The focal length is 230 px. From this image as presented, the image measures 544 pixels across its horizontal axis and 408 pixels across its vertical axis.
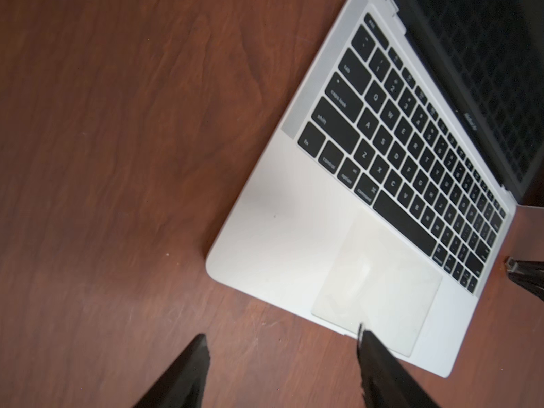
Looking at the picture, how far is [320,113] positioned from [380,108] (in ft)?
0.18

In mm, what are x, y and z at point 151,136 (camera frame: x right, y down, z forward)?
(-63, -33, 126)

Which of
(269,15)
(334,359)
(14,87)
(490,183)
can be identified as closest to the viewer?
(14,87)

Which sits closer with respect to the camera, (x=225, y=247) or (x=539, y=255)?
(x=225, y=247)

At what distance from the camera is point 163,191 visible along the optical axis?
13.1cm

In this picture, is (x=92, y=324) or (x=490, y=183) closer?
(x=92, y=324)

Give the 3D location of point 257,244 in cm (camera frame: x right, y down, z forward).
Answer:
(-0.9, 2.5, 15.0)

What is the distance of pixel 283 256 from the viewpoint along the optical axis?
15.8 centimetres

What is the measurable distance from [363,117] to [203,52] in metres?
0.11

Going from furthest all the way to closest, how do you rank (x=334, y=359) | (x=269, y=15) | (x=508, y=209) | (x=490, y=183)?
(x=508, y=209) > (x=490, y=183) > (x=334, y=359) > (x=269, y=15)

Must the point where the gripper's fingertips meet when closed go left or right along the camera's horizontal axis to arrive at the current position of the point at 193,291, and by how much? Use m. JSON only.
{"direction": "left", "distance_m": 0.054}

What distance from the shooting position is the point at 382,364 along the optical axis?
0.229 feet

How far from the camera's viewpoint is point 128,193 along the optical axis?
0.12 m

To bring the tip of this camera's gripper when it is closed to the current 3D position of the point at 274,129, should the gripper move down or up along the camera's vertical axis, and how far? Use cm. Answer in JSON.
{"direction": "up", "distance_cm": 9.7}

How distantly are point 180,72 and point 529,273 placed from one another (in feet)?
1.46

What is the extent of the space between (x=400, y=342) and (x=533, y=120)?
0.845ft

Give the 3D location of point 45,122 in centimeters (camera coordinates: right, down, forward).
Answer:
(-10.2, -3.4, 11.1)

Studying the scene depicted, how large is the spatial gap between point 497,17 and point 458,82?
57 millimetres

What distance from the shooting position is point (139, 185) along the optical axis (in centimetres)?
12.7

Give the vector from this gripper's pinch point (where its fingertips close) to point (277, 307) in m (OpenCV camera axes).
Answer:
(-0.001, 0.018, 0.072)

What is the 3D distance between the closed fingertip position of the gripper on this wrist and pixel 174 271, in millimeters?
78

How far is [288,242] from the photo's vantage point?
0.16 metres

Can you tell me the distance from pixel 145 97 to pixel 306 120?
0.09 m

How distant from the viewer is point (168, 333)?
14.0cm

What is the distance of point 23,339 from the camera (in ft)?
0.38

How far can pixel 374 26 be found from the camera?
15.8cm

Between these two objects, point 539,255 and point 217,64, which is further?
point 539,255
